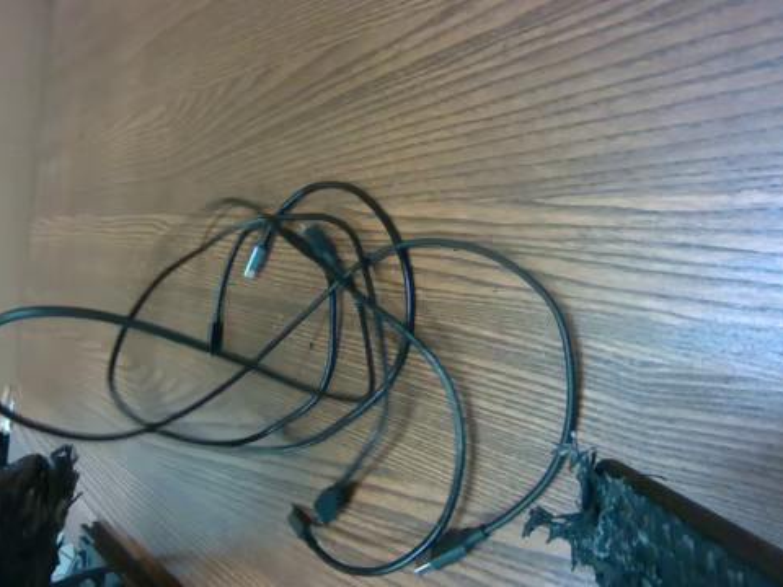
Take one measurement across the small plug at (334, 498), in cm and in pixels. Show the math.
Real span ≈ 3.4 cm
Opposite edges: (314, 519), (350, 483)
Span in the image = √((350 − 314)² + (519 − 483)²) = 51 px
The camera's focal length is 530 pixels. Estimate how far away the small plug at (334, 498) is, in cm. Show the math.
Depth = focal length × real span / span in the image = 530 × 3.4 / 51 = 35.3 cm
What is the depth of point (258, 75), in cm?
45.1
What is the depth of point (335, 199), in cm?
37.4
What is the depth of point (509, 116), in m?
0.283
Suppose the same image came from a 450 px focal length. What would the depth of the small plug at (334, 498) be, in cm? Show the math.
Depth = focal length × real span / span in the image = 450 × 3.4 / 51 = 30.0 cm
